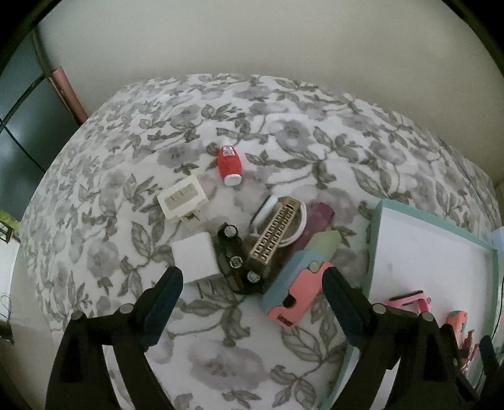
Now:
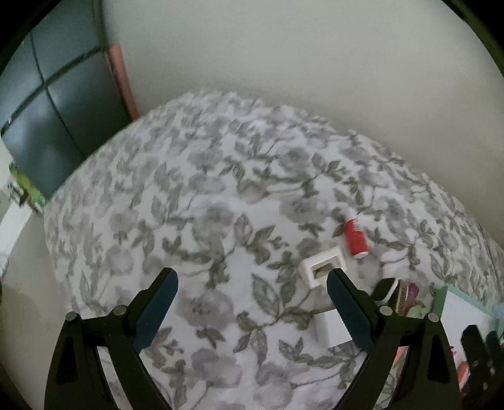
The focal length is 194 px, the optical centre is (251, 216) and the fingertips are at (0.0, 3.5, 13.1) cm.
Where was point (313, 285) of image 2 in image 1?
[168, 217]
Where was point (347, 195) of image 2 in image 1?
[231, 129]
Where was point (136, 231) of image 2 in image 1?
[68, 214]
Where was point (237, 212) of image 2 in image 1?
[128, 174]
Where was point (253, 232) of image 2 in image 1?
[135, 186]
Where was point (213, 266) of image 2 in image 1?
[108, 223]
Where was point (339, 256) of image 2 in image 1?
[194, 183]
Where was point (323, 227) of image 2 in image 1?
[196, 164]
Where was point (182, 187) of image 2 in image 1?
[97, 169]
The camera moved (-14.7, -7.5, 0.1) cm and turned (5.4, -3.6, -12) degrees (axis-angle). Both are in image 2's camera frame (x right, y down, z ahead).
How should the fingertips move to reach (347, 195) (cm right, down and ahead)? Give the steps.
In image 1: (231, 129)
Lens distortion: too large to triangulate
Estimated depth ≈ 29.2 cm
Right of the camera ≈ 15.9 cm
Down from the camera ≈ -3.5 cm
From the fingertips = (right, down, depth) − fingertips = (15.9, -3.5, 29.2) − (0.0, 3.5, 13.1) = (15.9, -7.0, 16.1) cm
Between the fingers? no
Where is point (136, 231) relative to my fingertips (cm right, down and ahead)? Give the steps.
In image 1: (68, 214)
Lens distortion: too large to triangulate
Estimated depth ≈ 27.6 cm
Right of the camera ≈ -18.7 cm
Down from the camera ≈ 2.4 cm
From the fingertips = (right, down, depth) − fingertips = (-18.7, 2.4, 27.6) − (0.0, 3.5, 13.1) = (-18.7, -1.1, 14.5) cm
Between the fingers? no
